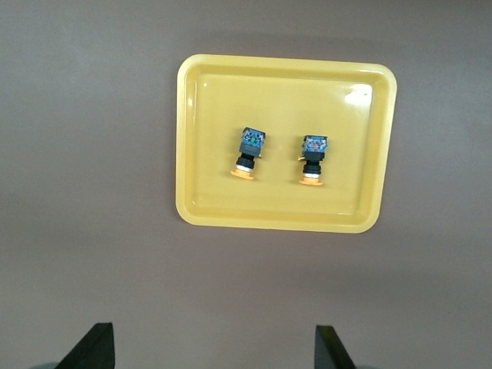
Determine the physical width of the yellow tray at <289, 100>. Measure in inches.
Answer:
The yellow tray at <289, 100>: about 13.1 in.
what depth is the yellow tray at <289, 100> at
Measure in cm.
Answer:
Its depth is about 54.6 cm.
